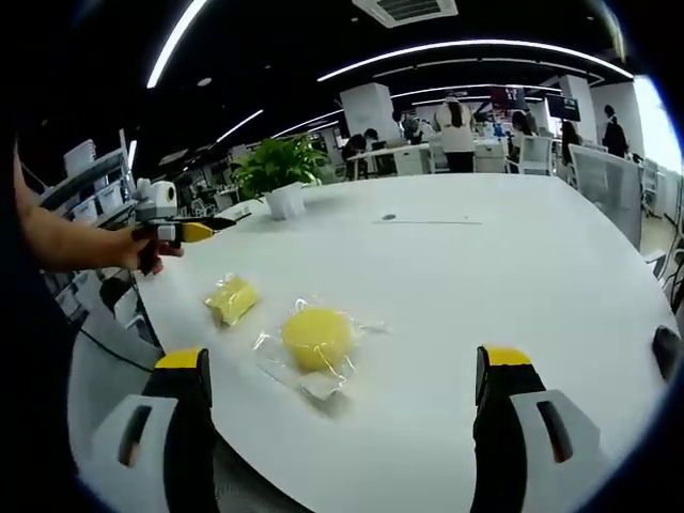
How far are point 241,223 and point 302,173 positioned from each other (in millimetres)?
538

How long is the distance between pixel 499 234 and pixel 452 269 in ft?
0.64

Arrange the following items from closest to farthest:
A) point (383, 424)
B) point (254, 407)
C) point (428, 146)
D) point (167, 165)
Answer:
1. point (383, 424)
2. point (254, 407)
3. point (428, 146)
4. point (167, 165)

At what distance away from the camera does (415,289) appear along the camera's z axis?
337 mm

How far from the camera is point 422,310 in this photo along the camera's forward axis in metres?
0.29

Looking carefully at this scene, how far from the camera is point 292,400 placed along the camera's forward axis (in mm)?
202

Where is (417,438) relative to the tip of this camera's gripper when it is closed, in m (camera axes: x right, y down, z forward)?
(0.053, 0.105, 0.010)

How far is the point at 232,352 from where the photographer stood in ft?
0.94

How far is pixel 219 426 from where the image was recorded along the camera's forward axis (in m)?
0.17

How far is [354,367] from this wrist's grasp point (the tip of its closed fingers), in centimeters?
12.9

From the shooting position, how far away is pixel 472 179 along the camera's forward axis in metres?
0.93

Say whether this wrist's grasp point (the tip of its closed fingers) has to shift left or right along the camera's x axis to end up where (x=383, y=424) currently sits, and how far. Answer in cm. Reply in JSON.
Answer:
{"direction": "right", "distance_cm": 2.5}

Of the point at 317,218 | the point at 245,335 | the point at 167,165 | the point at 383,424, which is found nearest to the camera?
the point at 383,424

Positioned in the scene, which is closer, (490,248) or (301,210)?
(490,248)

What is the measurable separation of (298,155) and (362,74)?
4.67 meters

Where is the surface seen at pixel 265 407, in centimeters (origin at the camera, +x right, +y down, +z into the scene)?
(-8.6, 17.1, 19.5)

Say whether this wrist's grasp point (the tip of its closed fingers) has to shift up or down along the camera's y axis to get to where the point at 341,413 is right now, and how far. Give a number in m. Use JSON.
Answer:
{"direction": "down", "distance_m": 0.101}

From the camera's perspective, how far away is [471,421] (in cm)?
13.3

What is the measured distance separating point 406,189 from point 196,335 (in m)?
0.94

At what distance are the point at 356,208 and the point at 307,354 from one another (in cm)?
68.3

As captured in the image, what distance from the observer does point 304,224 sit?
81.1 cm

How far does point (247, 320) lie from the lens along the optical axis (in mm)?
354

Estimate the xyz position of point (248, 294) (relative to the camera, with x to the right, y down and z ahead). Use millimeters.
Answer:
(-175, 76, 386)

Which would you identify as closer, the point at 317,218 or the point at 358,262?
the point at 358,262

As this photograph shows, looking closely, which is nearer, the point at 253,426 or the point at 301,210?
the point at 253,426

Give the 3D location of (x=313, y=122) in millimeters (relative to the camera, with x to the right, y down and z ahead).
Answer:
(-825, -3637, 5493)

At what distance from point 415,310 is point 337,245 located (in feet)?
1.04
